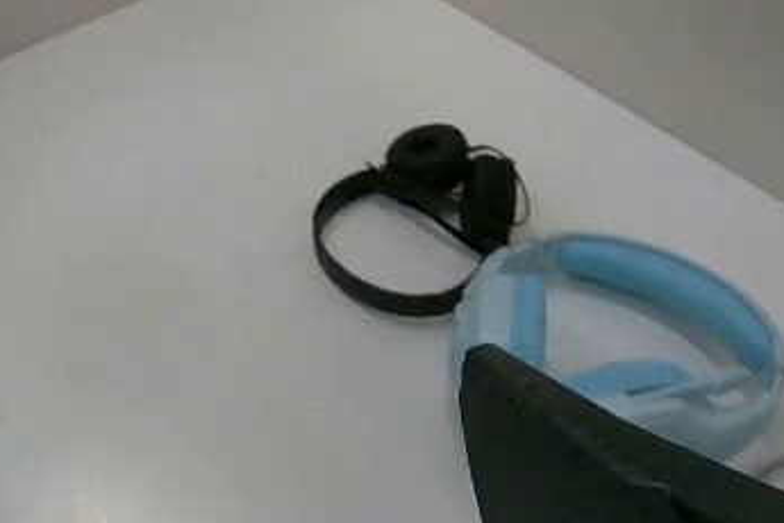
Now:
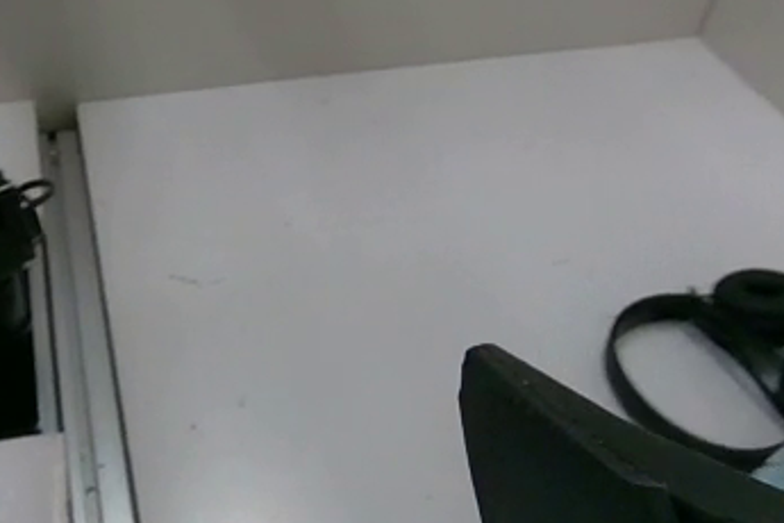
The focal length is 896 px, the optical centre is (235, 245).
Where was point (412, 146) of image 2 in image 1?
[91, 110]
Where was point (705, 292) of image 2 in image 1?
[380, 163]
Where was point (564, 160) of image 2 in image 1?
[233, 79]
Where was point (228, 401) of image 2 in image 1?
out of view
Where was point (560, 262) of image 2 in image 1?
[255, 177]
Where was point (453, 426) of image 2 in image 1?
[204, 363]
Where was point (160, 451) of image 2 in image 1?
out of view
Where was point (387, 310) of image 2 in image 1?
[113, 277]
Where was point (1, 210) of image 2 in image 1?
out of view
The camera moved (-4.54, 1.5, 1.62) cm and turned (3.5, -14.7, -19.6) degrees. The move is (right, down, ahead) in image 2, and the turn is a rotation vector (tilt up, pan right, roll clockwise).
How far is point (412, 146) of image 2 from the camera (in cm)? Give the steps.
In image 1: (91, 110)
Lens distortion: small
With the camera's turn undone = (91, 110) rotated by (-3.5, 14.7, 19.6) degrees = (362, 164)
Parallax in x = 362 - 412 = -50 px
Pixels from centre = 362 - 235 = 127 px
Depth = (focal length * move right - pixels from centre * move ahead) / parallax = (896 * (-4.54) - 127 * 1.62) / (-50) = (-4067.84 - 205.74) / (-50) = -4273.58 / (-50) = 85.5 cm
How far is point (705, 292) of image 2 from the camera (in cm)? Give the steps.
In image 1: (380, 163)
Lens distortion: small
With the camera's turn undone = (380, 163) rotated by (-3.5, 14.7, 19.6) degrees = (638, 312)
Parallax in x = 638 - 705 = -67 px
Pixels from centre = 638 - 235 = 403 px
Depth = (focal length * move right - pixels from centre * move ahead) / parallax = (896 * (-4.54) - 403 * 1.62) / (-67) = (-4067.84 - 652.86) / (-67) = -4720.7 / (-67) = 70.5 cm
